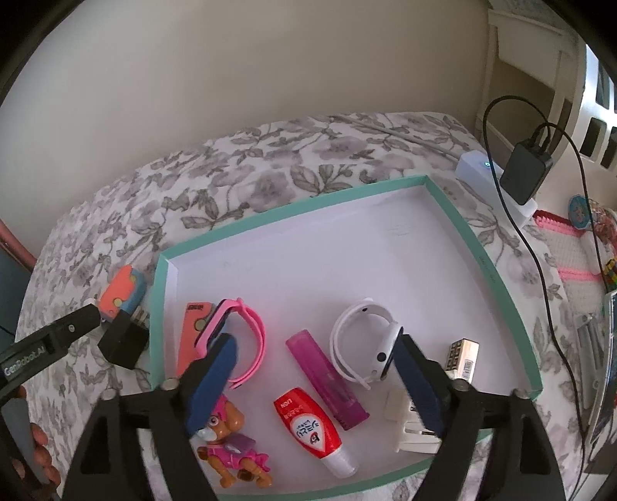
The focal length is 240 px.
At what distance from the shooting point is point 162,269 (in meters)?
0.207

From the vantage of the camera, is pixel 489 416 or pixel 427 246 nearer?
pixel 489 416

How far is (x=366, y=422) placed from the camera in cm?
14.0

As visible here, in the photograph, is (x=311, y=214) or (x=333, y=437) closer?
(x=333, y=437)

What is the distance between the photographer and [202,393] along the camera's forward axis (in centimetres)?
7.0

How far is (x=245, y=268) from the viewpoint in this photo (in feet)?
0.716

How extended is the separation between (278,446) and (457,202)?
0.294m

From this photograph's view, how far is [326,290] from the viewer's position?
0.196 m

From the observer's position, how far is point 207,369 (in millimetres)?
78

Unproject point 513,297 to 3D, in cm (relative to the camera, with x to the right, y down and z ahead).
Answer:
(19.0, 2.4, 16.4)

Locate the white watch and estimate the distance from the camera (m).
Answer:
(362,339), 0.171 m

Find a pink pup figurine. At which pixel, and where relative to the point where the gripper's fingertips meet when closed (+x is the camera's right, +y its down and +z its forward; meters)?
(231,443), offset (-0.055, 0.077, -0.010)

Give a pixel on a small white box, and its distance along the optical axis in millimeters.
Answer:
(462, 357), 132 millimeters

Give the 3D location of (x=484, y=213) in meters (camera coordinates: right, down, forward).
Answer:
(0.198, -0.067, 0.215)

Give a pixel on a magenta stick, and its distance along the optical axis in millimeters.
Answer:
(327, 378), 153 millimeters

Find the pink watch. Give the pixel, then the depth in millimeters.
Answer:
(246, 332), 187 millimeters

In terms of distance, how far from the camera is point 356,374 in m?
0.137

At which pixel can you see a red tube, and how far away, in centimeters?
[308, 428], 12.7 centimeters

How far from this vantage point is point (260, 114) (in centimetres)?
38.8

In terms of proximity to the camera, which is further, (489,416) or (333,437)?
(333,437)

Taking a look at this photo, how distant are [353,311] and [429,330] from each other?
0.065m

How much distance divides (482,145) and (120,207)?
2.527 feet

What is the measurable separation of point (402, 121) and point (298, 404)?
1.403 ft
